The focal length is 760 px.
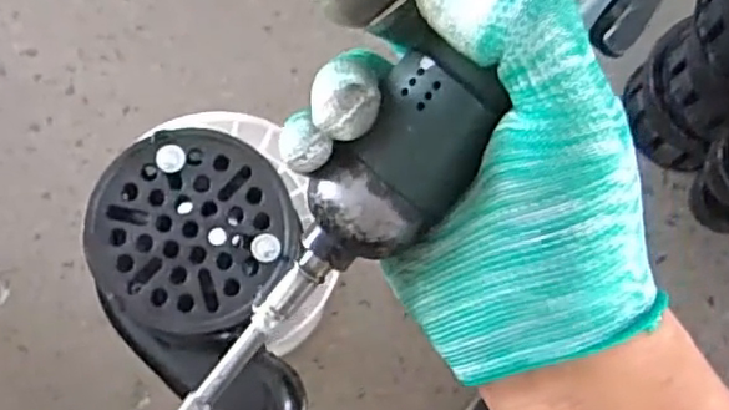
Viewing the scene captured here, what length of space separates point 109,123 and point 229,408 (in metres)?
0.421

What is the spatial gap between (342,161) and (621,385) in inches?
4.37

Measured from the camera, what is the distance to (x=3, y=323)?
771mm

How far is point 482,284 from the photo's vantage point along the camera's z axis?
9.11 inches

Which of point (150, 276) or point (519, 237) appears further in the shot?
point (150, 276)

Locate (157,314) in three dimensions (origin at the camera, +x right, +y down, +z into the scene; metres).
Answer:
(-0.133, 0.072, 0.482)

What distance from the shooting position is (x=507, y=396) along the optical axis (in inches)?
9.88

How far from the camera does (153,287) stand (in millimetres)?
488

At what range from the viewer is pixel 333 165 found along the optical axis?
9.40 inches

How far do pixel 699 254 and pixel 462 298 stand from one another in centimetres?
67.5

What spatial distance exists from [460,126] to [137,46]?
0.687 meters

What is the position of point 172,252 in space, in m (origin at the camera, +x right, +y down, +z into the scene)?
(-0.126, 0.032, 0.496)

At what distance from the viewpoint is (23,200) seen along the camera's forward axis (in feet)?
2.644

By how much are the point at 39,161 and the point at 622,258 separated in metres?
0.733

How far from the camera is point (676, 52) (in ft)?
2.506

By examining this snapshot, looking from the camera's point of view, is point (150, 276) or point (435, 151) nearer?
point (435, 151)

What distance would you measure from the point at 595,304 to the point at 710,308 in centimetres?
66.0

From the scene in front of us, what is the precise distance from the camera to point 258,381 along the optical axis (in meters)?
0.523

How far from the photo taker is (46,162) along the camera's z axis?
0.818 m

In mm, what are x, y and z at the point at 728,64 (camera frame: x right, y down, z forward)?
(311, -117, 678)
